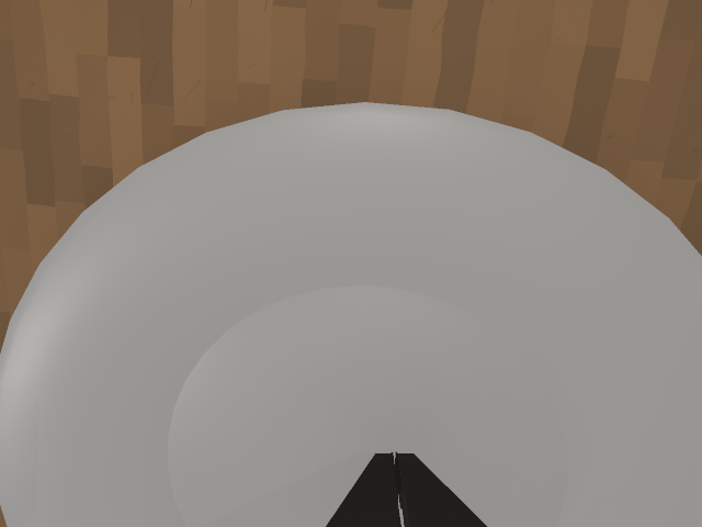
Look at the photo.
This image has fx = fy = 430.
The plate located at (358,333) appears at a camera distance of 12.3 centimetres.
Looking through the camera, the spot at pixel (221,14) is about 11.0 centimetres away.
The camera is separated from the spot at pixel (683,136) by 11.0 centimetres.
The Euclidean distance from the spot at pixel (683,136) to the plate located at (358,333) measures 10.0 centimetres.
The segment joining the spot at pixel (93,15) and the spot at pixel (597,98) has a length of 13.2 centimetres.
The estimated distance from the spot at pixel (221,14) to the spot at pixel (663,32) is 11.0 centimetres.
The spot at pixel (663,32) is at a depth of 10.5 centimetres.
The spot at pixel (12,219) and the spot at pixel (24,423) are 6.0 centimetres apart.
